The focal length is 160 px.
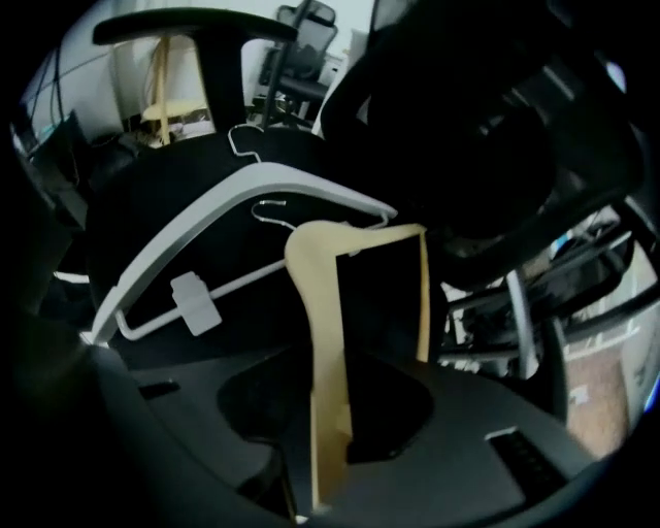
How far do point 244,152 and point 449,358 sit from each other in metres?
0.76

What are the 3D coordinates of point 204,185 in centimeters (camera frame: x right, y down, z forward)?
(-14.0, -8.6, 13.6)

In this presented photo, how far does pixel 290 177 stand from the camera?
178 mm

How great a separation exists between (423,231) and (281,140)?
1.002 ft

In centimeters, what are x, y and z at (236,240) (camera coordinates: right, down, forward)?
(-9.4, -2.1, 14.2)

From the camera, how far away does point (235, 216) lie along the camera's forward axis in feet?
0.48

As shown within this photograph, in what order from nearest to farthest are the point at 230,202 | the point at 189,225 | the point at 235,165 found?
the point at 189,225, the point at 230,202, the point at 235,165

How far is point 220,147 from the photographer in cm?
15.5

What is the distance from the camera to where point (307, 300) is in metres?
0.12

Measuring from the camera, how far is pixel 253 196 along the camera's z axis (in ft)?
0.52

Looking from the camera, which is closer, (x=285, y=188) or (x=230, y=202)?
(x=230, y=202)

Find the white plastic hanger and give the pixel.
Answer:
[232,192]

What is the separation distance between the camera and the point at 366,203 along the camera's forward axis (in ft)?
0.79

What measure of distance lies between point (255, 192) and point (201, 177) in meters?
0.07

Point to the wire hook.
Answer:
(264, 219)

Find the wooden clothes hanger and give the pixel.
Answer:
[310,279]

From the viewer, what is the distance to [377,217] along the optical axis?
0.27 meters

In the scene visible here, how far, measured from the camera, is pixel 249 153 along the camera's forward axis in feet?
0.56

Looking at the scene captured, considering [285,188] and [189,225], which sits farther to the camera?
[285,188]

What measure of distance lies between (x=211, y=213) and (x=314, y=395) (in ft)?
0.57
